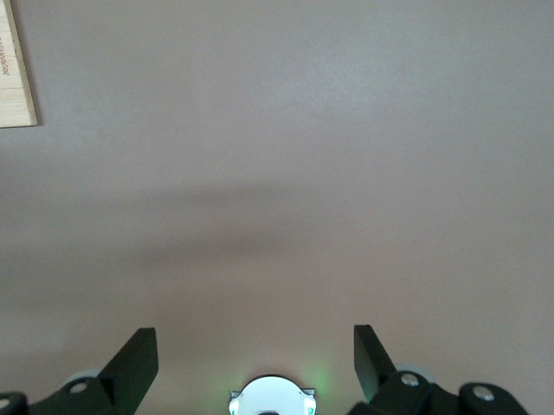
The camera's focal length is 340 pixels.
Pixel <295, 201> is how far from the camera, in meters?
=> 0.631 meters
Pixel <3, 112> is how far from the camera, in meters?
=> 0.593 meters
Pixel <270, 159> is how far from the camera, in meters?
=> 0.613 meters
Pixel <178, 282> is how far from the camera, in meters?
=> 0.678 meters
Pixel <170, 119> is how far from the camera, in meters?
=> 0.601 meters
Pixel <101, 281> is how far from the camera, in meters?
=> 0.682 meters
